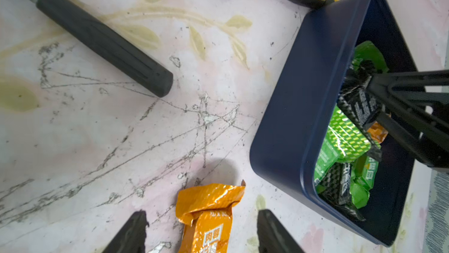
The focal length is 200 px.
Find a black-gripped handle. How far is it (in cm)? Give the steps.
Pixel: (79, 23)
Opposite edges: (97, 53), (114, 30)
Span in pixels = sqrt((114 - 97)^2 + (53 - 30)^2) = 29 px
True span: about 1.6 cm
Depth = focal length * true span / span in pixels = 200 * 1.6 / 29 = 11.0 cm
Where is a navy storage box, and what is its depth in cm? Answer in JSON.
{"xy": [357, 20], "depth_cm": 16.7}
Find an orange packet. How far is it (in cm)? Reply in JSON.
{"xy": [205, 204], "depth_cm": 14.6}
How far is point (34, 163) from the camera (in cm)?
11.1
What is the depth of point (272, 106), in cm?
19.3
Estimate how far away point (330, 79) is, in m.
0.16
